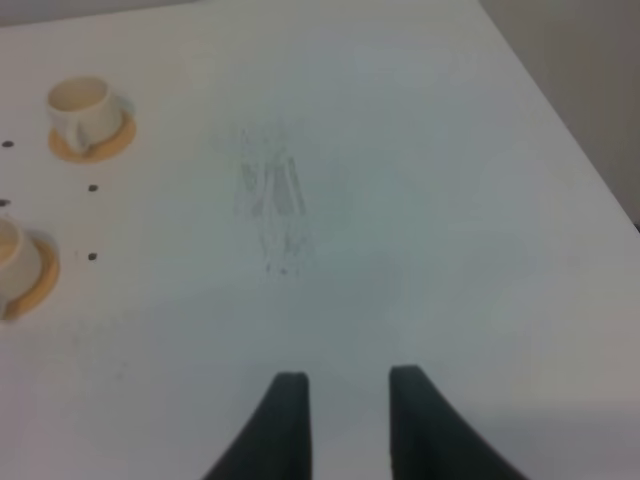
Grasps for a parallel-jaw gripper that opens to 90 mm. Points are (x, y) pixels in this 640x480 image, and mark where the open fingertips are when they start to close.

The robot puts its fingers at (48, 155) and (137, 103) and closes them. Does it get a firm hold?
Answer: Yes

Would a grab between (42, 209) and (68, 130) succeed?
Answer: No

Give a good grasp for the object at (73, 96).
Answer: [[41, 135], [133, 107]]

